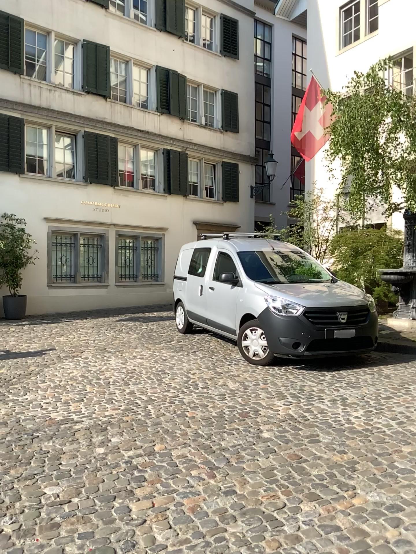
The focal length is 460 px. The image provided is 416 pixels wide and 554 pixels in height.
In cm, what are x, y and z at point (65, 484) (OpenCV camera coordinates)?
(-90, 132, 290)

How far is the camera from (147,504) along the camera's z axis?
2.65 meters

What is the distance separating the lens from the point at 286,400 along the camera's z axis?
4402 mm

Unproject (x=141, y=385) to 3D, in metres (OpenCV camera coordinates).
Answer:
(-0.73, 1.19, 4.98)

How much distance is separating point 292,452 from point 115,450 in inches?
50.8

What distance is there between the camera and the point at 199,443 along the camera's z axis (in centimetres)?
345

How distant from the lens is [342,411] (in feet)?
13.3

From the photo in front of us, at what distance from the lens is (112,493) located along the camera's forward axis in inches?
109

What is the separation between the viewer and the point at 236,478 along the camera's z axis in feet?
9.54

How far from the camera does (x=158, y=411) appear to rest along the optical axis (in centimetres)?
418

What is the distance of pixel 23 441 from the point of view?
141 inches

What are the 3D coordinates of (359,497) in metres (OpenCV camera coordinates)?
(0.87, 1.28, 2.64)

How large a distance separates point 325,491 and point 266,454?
1.91 ft

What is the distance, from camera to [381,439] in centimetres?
341
